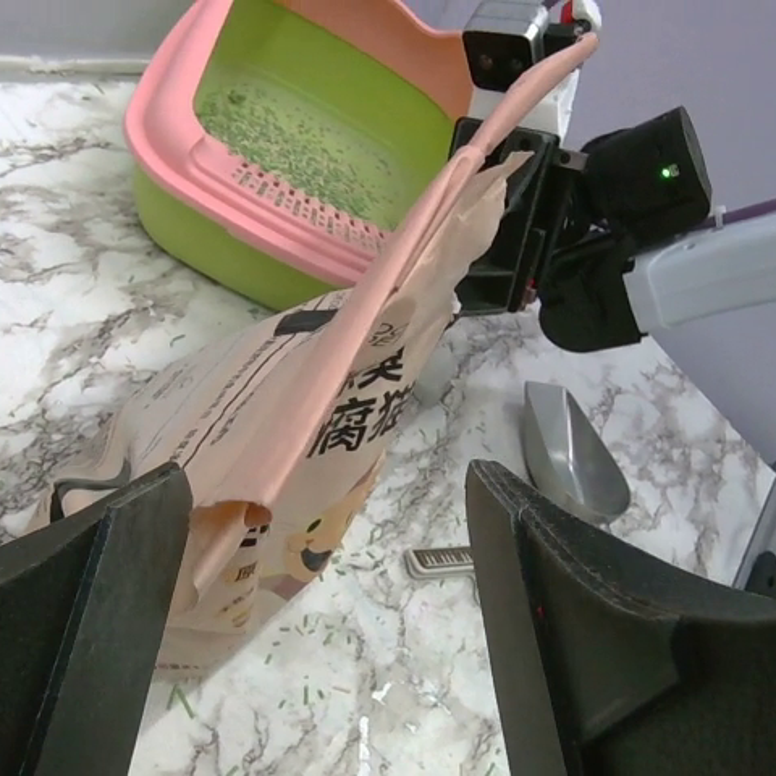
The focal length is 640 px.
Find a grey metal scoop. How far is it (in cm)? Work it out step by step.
Position in the image: (571, 468)
Edges: (526, 396), (606, 521)
Size in pixels = sqrt((606 - 526)^2 + (521 - 396)^2) = 148 px
Real size ≈ 12.4 cm
Distance = focal length * real size / size in pixels = 640 * 12.4 / 148 = 53.6 cm
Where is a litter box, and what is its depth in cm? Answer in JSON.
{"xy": [291, 122], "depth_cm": 65.7}
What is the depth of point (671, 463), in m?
0.67
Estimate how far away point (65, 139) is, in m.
0.49
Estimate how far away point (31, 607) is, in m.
0.07
